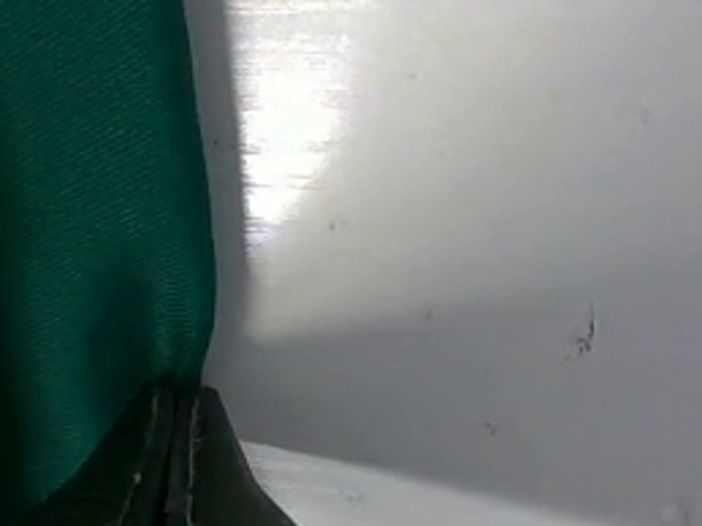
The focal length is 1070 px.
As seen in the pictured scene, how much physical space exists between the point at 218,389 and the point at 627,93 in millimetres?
65

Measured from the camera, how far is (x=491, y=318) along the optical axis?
0.13 meters

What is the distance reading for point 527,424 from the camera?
13.5 centimetres

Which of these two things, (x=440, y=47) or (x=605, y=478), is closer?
(x=440, y=47)

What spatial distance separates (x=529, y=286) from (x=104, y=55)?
0.183 feet

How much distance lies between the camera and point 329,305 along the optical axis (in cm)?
13.4

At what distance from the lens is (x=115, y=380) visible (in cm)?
14.4

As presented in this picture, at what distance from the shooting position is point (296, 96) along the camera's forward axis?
0.12 metres

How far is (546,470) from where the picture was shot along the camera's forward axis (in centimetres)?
13.8

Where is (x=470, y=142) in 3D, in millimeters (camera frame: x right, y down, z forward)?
(13, -13, 120)

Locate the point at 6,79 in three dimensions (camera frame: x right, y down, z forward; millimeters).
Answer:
(-42, -22, 127)

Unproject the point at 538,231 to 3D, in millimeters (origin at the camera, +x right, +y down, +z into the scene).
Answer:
(21, -3, 123)

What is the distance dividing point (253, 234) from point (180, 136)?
0.051ft

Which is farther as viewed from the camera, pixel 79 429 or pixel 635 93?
pixel 79 429

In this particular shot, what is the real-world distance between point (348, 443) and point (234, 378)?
1.7cm

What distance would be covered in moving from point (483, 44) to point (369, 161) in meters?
0.02

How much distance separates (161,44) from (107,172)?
0.060 feet

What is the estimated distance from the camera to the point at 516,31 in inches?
4.46

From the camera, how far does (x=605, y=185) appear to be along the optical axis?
0.12 metres

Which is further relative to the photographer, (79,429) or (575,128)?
(79,429)

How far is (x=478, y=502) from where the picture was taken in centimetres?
14.3
